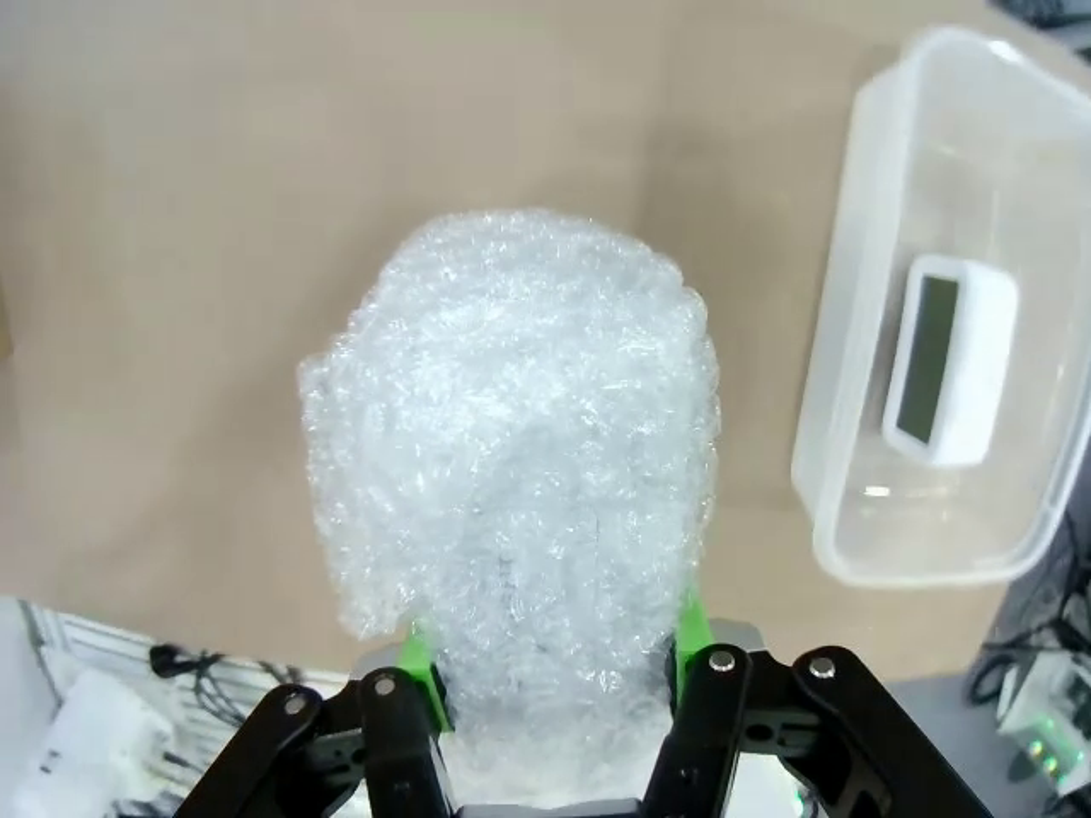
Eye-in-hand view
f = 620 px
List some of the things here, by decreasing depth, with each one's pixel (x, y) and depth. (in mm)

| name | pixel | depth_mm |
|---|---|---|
| black cable | [984, 685] | 1792 |
| black cable | [166, 660] | 589 |
| white electronic device | [101, 743] | 528 |
| clear plastic container | [967, 147] | 343 |
| white electronic device | [960, 316] | 317 |

